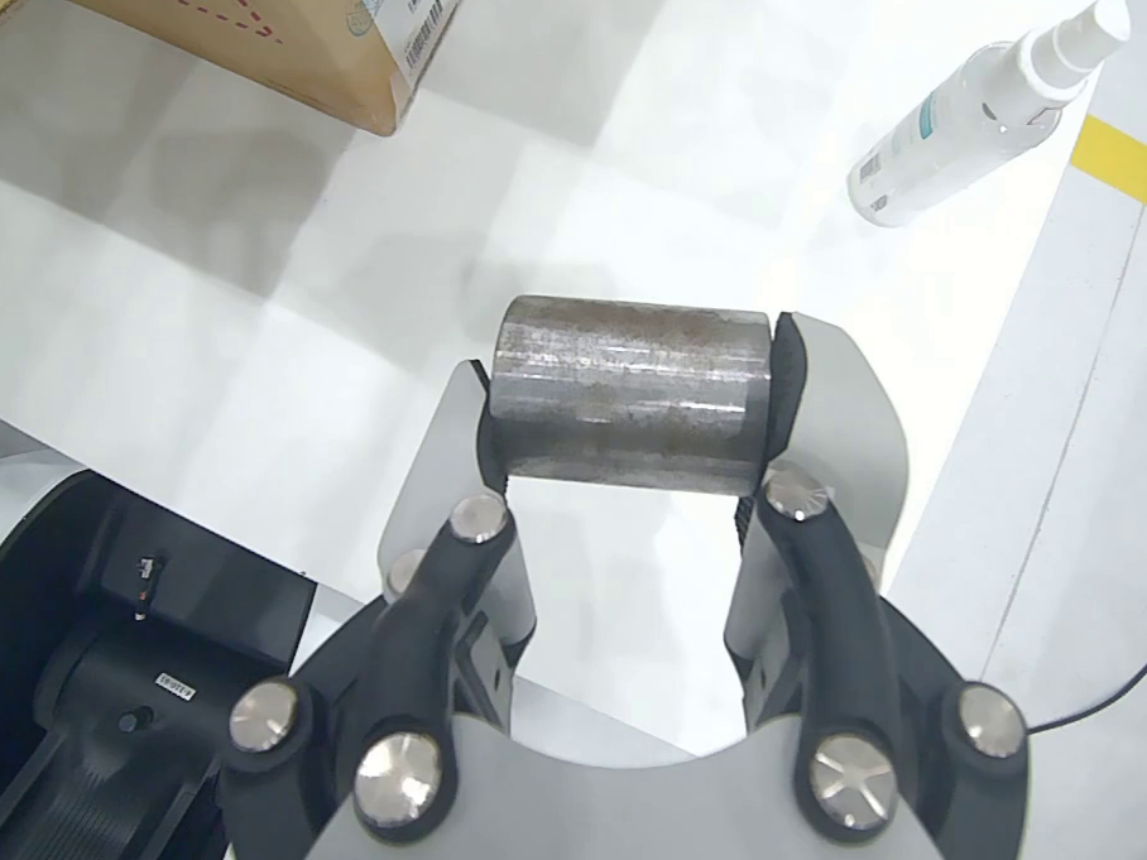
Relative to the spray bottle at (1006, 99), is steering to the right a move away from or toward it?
Toward.

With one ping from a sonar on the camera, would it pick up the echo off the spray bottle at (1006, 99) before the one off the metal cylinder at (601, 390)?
No.

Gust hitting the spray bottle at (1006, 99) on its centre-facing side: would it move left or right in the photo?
Right.

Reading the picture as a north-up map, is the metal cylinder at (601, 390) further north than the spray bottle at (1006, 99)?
No.

